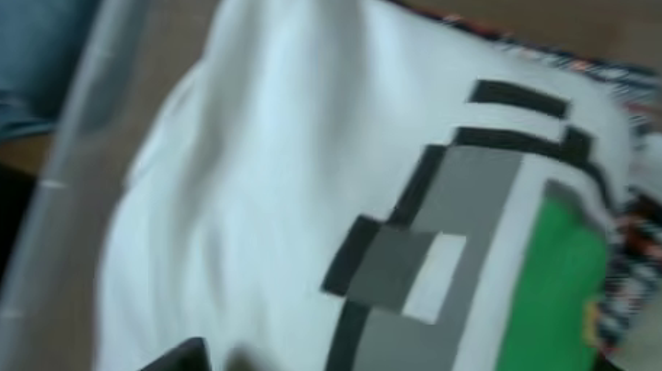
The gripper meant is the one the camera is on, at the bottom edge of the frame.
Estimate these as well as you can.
Please report the distance between the lens and the blue cloth near (x=21, y=0). (Unit: centimeters) Just the number. 30.2
How much do the fingers need to go left or right to get in line with the blue cloth near (x=21, y=0) (centimeters)? 24.2 to the left
